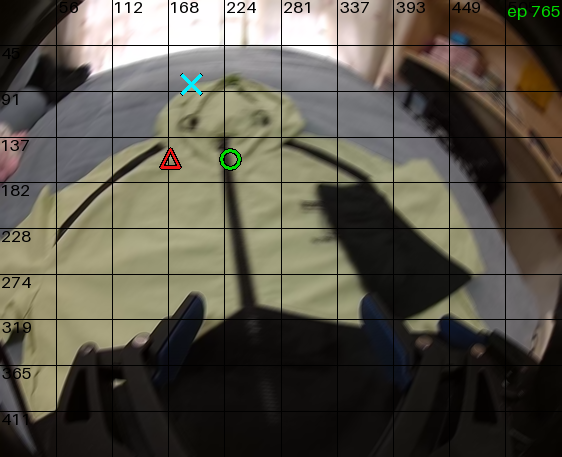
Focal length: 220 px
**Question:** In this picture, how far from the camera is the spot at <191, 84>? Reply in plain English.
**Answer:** The camera is 41.1 cm from the spot at <191, 84>.

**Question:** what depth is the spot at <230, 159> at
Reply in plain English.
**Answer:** Close to 27.0 cm.

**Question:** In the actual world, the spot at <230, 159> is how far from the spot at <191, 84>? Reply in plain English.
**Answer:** They're about 35.6 cm apart.

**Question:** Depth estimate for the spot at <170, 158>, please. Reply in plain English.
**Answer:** That's 24.7 cm.

